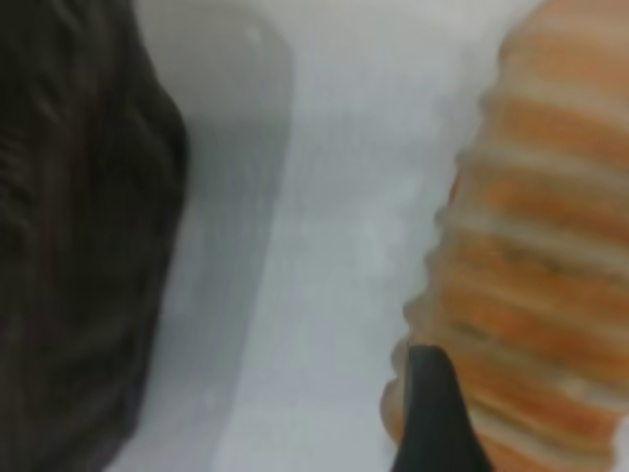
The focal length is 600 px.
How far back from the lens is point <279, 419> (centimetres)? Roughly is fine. Point <279, 419> sits about 20 centimetres away.
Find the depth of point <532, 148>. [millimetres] That's 151 millimetres.
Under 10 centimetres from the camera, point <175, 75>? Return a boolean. false
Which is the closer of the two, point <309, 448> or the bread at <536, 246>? That's the bread at <536, 246>.
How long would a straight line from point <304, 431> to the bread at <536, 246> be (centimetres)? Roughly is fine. I'd say 10 centimetres.
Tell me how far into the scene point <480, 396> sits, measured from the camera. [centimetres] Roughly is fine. 14 centimetres or so.
